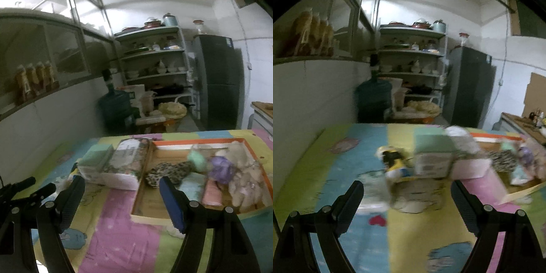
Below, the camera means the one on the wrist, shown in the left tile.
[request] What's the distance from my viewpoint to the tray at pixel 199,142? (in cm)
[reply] Approximately 34 centimeters.
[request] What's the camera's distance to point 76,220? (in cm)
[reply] Point 76,220 sits about 21 centimeters away.
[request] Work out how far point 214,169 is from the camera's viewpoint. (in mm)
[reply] Looks like 213 millimeters.
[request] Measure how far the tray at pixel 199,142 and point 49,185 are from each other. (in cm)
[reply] 37 centimeters
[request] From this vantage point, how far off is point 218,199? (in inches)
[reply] The depth is 7 inches.
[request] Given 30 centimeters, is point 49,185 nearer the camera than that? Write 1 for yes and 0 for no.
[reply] 1
